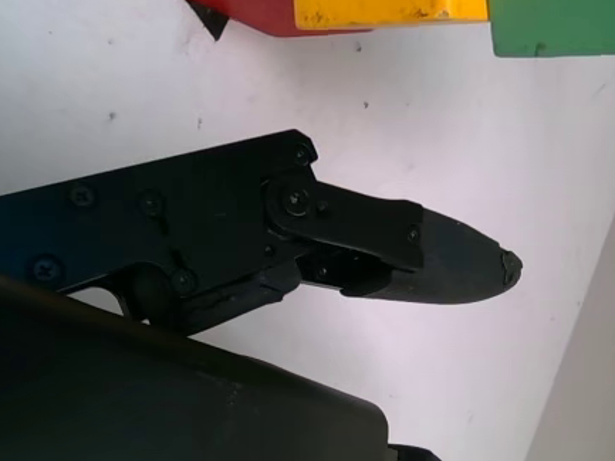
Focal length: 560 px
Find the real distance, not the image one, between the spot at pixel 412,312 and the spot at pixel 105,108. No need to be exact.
Approximately 22 centimeters.
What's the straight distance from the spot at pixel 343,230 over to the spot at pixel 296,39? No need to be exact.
15 centimeters or so.
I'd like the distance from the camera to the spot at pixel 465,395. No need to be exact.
It's about 43 centimeters away.
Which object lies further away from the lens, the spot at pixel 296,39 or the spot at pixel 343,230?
The more distant is the spot at pixel 296,39.
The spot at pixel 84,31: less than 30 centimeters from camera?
Yes.
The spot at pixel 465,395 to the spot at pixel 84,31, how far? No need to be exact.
I get 38 centimeters.
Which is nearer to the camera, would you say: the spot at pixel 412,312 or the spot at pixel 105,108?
It's the spot at pixel 105,108.
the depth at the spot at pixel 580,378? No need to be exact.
68 centimeters, roughly.
